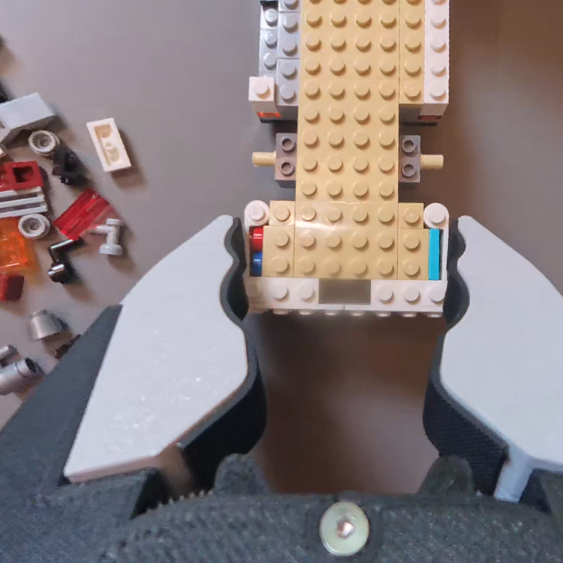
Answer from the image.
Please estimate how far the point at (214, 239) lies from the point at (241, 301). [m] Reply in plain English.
I get 0.020 m.
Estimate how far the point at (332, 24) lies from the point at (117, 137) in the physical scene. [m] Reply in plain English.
The distance is about 0.079 m.
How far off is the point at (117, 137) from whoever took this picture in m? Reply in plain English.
0.141 m, roughly.
